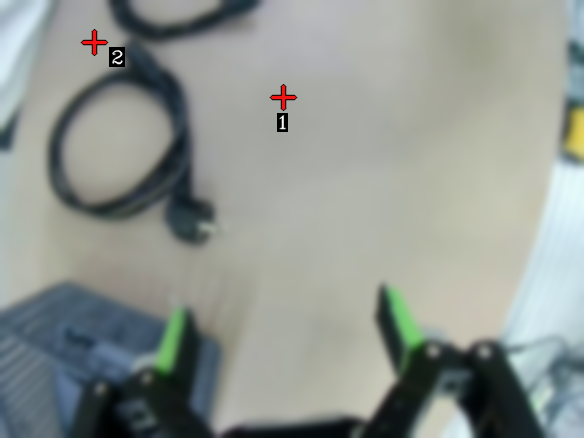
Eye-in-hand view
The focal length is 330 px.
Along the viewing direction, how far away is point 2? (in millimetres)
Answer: roughly 256 mm
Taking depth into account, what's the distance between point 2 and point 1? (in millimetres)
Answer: roughly 208 mm
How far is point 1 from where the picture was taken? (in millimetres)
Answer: roughly 274 mm
